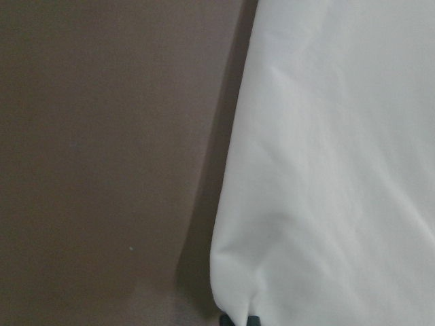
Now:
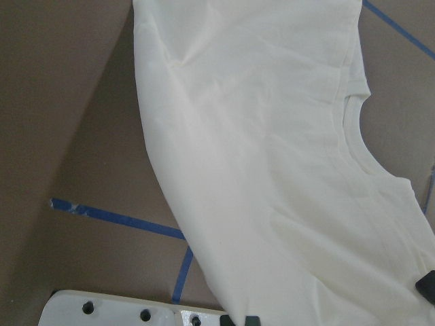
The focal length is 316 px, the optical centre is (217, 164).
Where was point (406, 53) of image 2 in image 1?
out of view
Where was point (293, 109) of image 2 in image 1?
out of view
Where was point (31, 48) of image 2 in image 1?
out of view
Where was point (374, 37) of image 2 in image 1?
out of view
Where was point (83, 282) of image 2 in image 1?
out of view
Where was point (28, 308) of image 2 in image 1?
out of view
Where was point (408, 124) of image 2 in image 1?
out of view
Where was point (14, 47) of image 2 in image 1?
out of view
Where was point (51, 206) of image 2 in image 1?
out of view
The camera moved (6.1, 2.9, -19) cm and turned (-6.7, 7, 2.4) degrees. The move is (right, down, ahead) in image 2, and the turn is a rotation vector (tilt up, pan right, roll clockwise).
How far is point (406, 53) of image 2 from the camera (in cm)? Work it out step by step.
In image 1: out of view, so can't triangulate
Depth by eye ≈ 54.7 cm
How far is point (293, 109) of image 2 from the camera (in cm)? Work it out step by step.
In image 1: out of view, so can't triangulate
Depth by eye ≈ 40.6 cm
